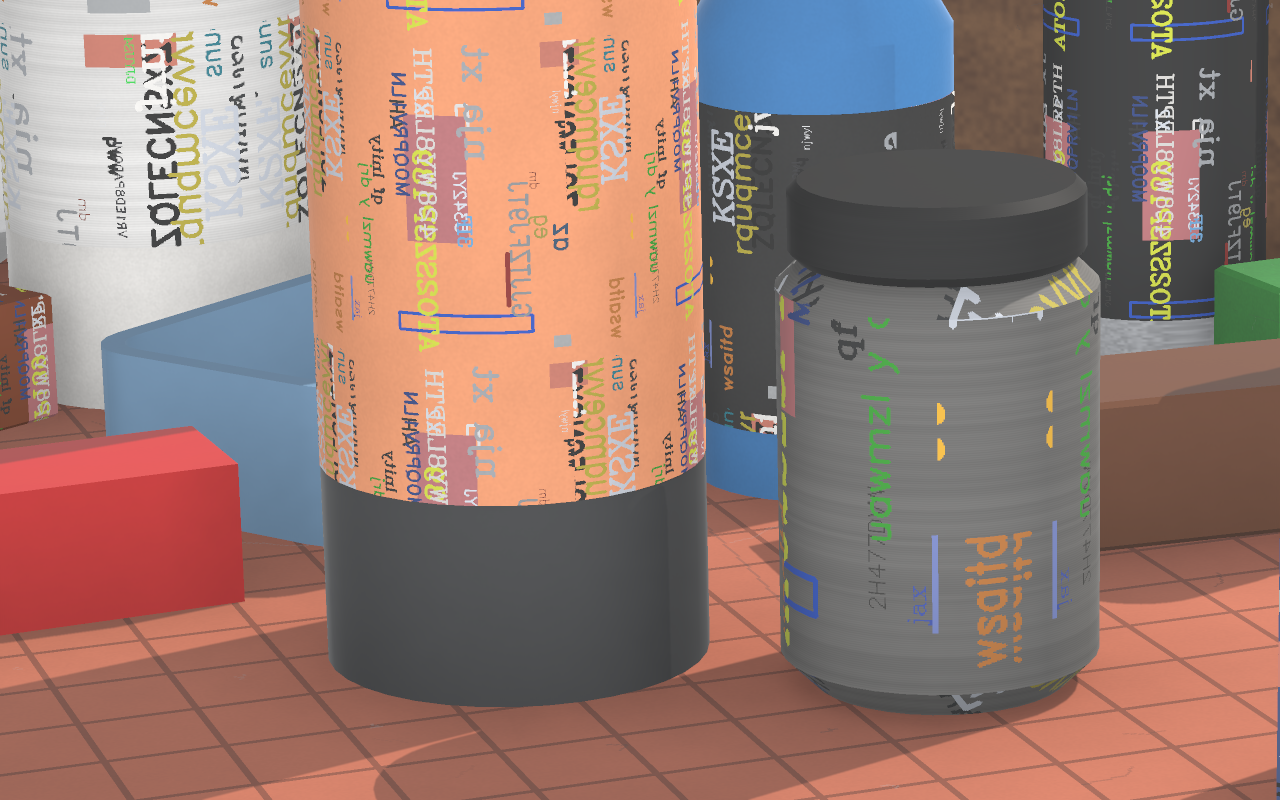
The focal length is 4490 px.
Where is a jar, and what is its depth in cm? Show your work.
Position in the image: (938, 430)
Edges: (937, 149), (937, 714)
Apparent span = 714 − 149 = 565 px
Physical span ≈ 10.9 cm
Depth = focal length × physical span ÷ apparent span = 4490 × 10.9 ÷ 565 = 86.6 cm
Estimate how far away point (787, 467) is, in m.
0.850
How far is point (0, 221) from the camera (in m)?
1.261
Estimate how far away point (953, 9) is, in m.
1.168
